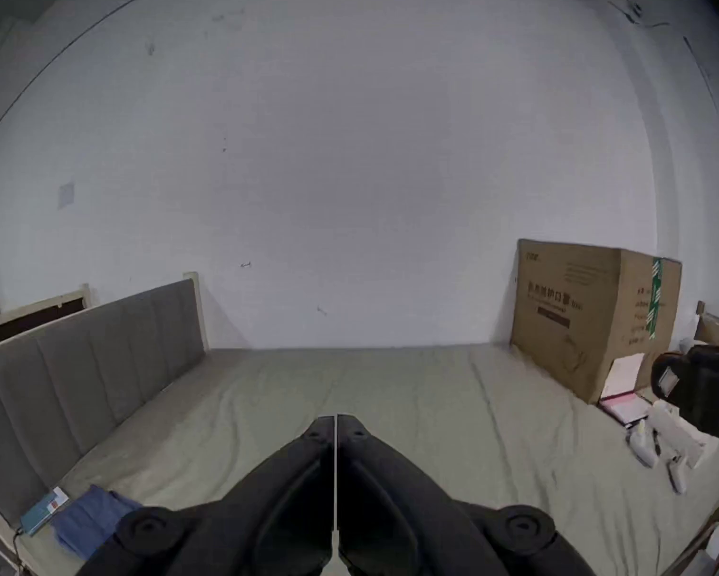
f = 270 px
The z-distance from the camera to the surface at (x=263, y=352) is one hundred fifteen centimetres.
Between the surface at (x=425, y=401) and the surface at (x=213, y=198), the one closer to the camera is the surface at (x=425, y=401).
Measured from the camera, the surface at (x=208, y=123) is one hundred centimetres away.
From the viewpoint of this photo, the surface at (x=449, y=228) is one hundred twelve centimetres away.
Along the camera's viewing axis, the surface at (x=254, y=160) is one hundred five centimetres out.
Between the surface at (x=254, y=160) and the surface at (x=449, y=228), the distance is ninety centimetres.
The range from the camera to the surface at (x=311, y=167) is one hundred six centimetres.
